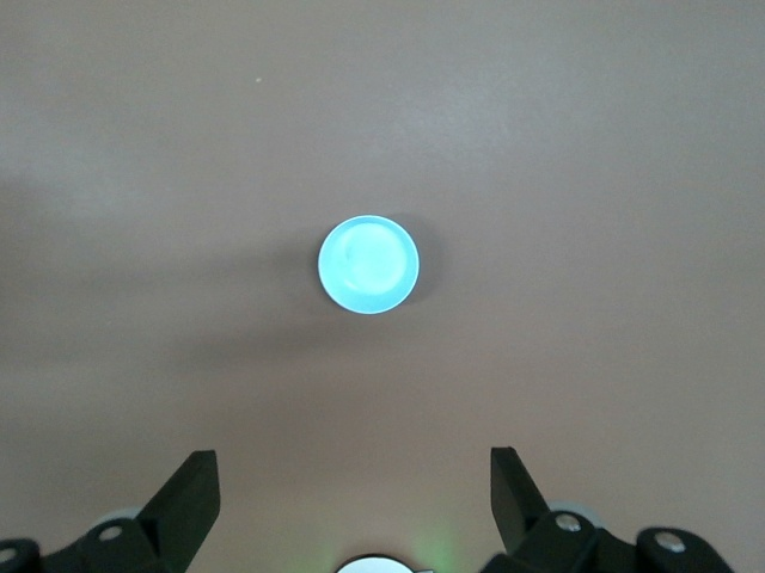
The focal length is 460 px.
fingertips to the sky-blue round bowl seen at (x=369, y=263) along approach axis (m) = 0.425
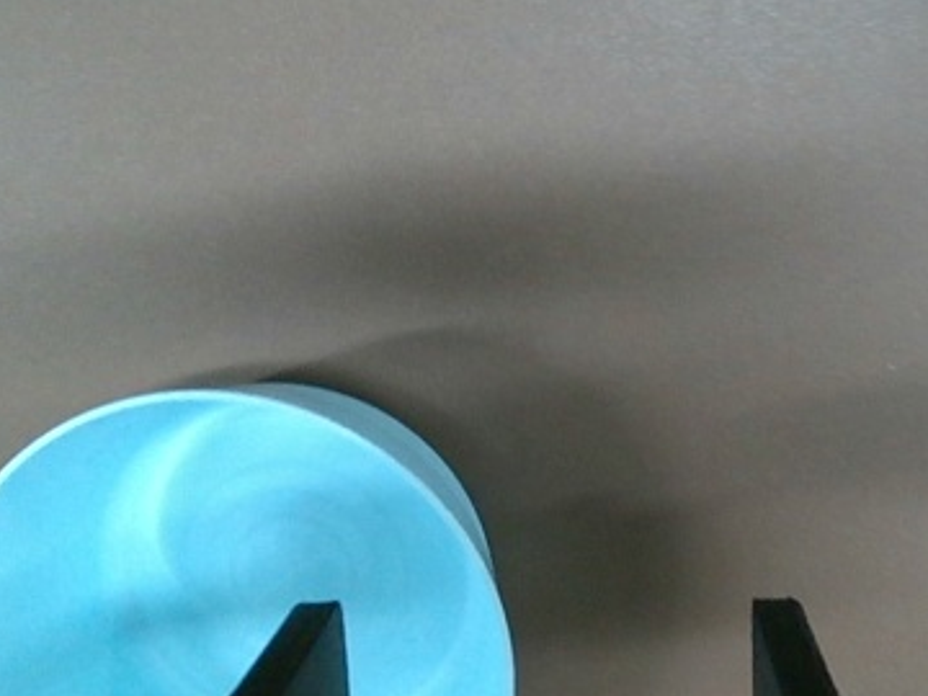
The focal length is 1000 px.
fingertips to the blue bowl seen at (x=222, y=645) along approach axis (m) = 0.080
